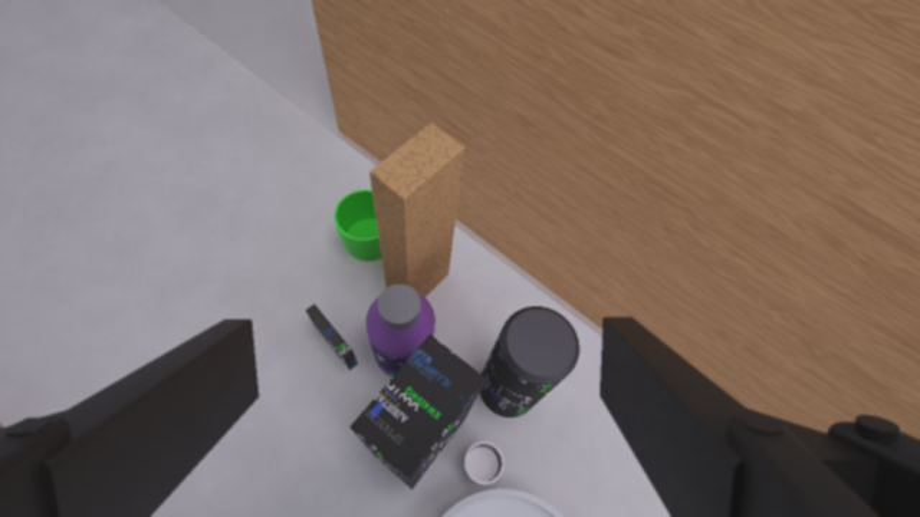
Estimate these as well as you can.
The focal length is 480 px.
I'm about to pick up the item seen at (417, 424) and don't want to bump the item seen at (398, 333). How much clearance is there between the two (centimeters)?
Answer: 1.3 cm
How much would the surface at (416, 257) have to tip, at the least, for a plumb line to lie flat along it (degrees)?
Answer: 0°
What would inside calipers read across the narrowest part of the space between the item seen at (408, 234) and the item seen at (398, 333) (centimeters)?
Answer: 0.8 cm
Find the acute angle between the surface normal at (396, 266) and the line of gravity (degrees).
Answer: 90°
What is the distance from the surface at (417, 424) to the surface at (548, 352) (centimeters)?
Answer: 9.5 cm
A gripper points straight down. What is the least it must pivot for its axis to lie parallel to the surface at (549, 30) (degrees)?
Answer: 0°
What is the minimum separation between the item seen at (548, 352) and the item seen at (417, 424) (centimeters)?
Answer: 2.0 cm
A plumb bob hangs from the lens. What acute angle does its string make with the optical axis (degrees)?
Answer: 28°
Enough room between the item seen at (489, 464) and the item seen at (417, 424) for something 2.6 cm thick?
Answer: no
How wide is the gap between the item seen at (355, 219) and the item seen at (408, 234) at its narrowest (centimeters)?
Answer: 2.7 cm
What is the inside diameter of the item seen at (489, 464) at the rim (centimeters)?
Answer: 2.8 cm
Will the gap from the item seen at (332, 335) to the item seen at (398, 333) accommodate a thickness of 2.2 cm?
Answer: no
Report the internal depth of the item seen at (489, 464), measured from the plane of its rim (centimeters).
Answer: 1.7 cm
